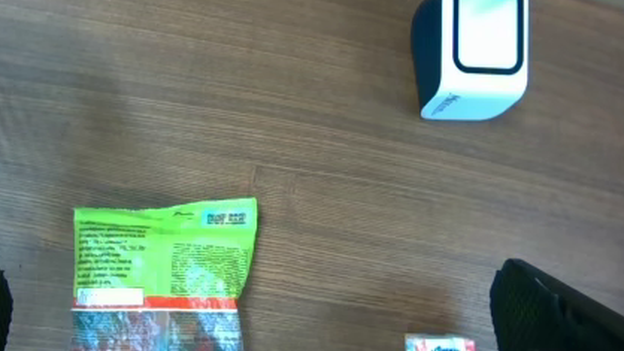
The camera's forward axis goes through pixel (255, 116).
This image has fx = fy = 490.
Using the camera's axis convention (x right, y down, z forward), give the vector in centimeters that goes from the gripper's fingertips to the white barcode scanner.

(19.5, -11.7, 33.3)

